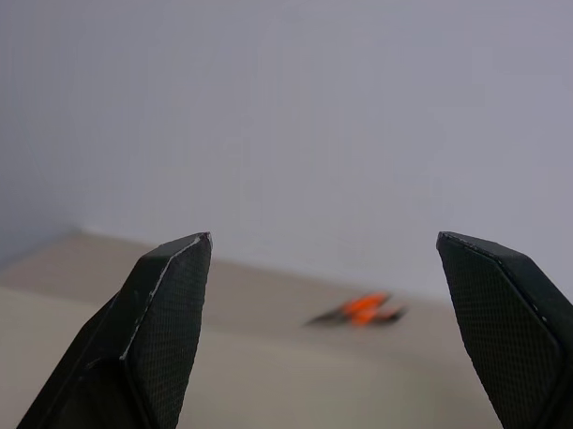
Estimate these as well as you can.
Q: Say which is more distant from the camera: the point at (389, 315) or the point at (166, 374).
A: point at (389, 315)
Q: For my depth test, please say which of the point at (564, 300) and the point at (378, 304) is the farther object.
A: point at (378, 304)
Q: Depth to the point at (164, 309), please. Give it in inches. Number only.
A: 2.7
Q: What's the distance to the point at (473, 273) from the camera position in inches? Number only.
A: 3.2
Q: How far do you reckon the point at (164, 309) is from the point at (564, 300) in inches? Number only.
A: 2.8
